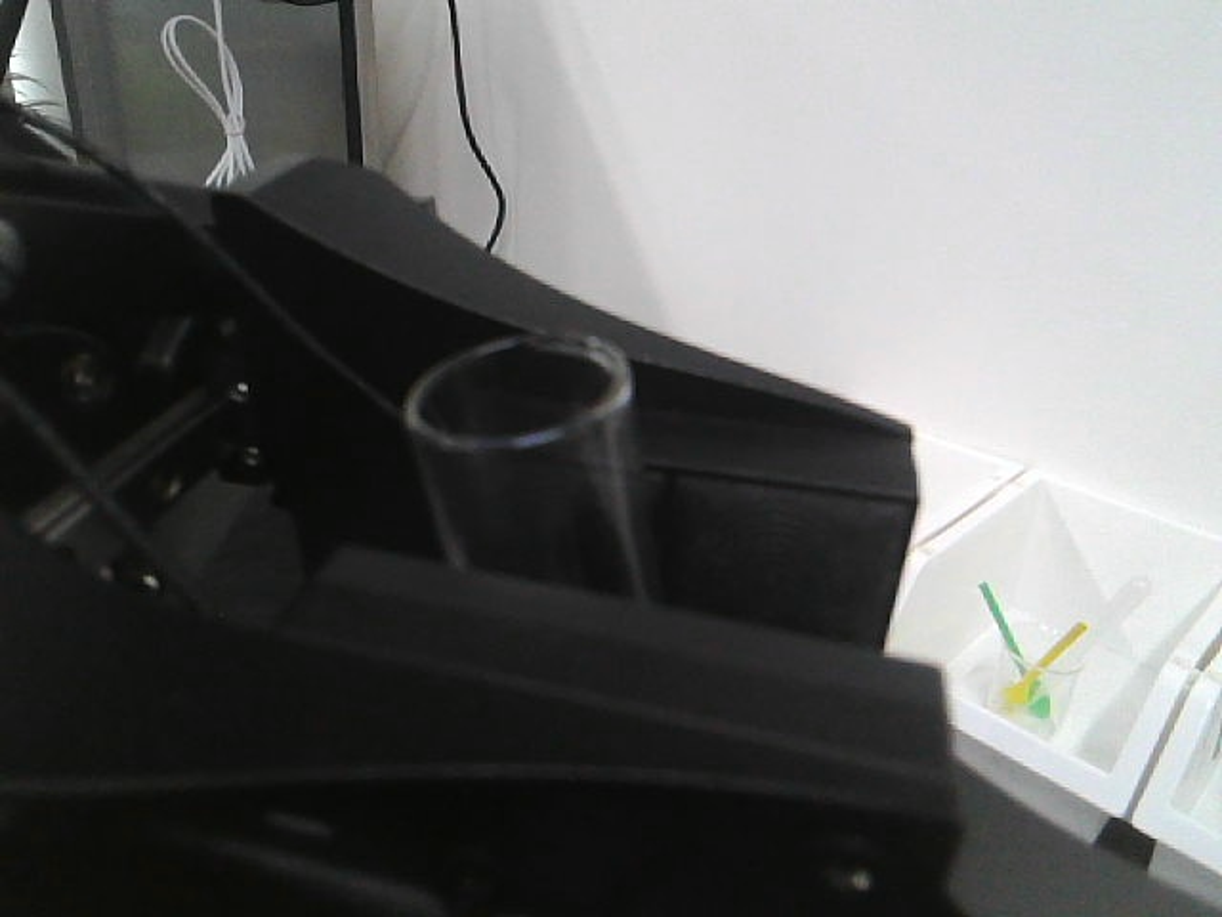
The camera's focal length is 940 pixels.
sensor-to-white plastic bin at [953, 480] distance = 740 mm.
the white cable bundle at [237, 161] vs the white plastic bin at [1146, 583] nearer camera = The white plastic bin.
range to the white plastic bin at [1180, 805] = 483 mm.
